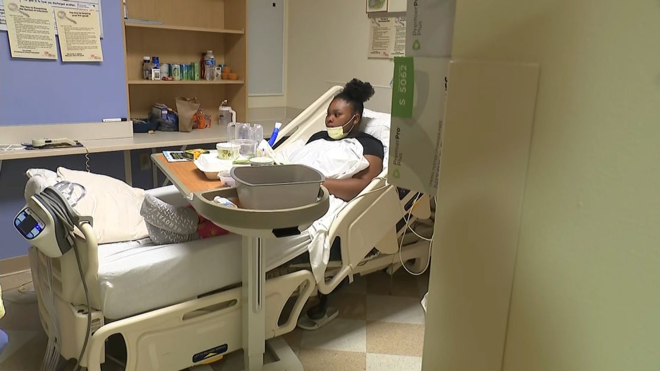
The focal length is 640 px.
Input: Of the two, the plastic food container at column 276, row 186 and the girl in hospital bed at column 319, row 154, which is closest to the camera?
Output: The plastic food container.
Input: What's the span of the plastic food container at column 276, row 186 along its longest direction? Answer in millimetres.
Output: Approximately 308 mm.
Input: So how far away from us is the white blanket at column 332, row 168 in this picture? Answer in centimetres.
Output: Approximately 312.0 cm.
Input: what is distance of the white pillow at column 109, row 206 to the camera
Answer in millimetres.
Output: Approximately 2710 mm.
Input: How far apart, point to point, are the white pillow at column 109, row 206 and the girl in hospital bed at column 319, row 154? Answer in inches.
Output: Approximately 41.4 in.
